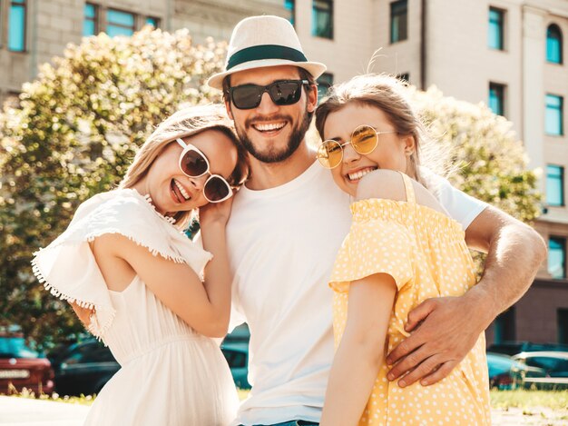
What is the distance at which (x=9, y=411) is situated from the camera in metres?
6.57

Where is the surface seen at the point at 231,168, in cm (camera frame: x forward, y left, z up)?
(373, 23, 20)

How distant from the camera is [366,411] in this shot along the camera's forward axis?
7.81ft

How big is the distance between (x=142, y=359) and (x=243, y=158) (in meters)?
1.06

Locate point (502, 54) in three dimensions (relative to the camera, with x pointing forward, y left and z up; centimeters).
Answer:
(3603, -927, 670)

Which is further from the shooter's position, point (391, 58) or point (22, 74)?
point (391, 58)

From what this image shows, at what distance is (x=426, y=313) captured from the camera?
2350mm

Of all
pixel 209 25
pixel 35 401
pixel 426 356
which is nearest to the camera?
pixel 426 356

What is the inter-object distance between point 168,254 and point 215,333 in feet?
1.26

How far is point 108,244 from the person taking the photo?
10.4 ft

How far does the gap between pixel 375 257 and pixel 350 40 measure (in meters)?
34.0

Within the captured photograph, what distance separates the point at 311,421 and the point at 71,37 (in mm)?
22614

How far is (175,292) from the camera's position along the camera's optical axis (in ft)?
10.5

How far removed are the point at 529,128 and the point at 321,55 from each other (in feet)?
30.8

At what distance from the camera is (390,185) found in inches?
96.2

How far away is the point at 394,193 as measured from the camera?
7.96ft

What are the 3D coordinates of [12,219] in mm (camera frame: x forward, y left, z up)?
(16703, 5349, -125)

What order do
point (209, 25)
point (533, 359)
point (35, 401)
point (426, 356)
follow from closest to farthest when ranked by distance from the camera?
point (426, 356) → point (35, 401) → point (533, 359) → point (209, 25)

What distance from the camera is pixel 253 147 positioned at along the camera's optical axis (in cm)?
366

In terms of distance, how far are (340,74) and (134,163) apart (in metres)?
31.5

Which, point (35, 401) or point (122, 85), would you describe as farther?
point (122, 85)

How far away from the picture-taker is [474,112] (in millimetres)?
23766

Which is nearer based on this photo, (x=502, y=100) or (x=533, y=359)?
(x=533, y=359)
